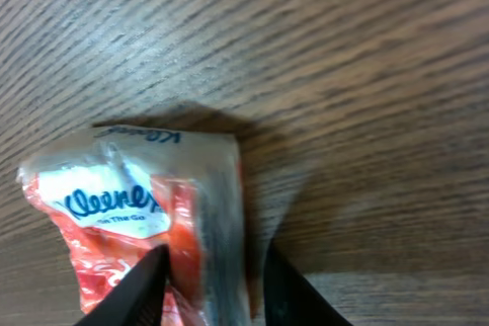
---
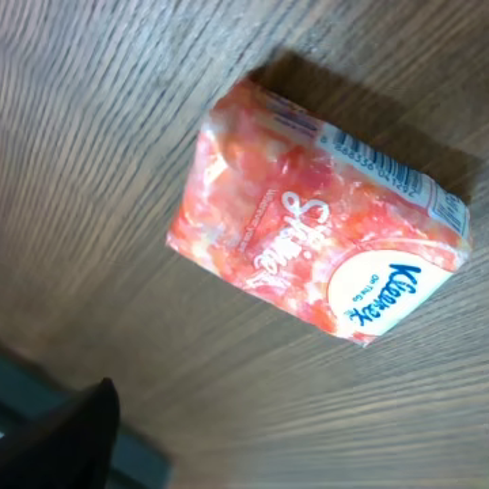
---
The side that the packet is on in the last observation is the right.
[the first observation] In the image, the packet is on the left.
